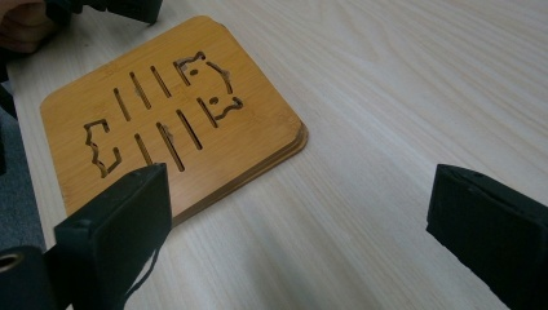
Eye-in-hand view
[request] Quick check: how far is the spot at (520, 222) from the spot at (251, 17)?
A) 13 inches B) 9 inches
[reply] B
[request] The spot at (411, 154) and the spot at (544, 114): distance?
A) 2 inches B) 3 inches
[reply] B
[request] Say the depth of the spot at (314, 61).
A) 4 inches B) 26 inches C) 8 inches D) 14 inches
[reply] C
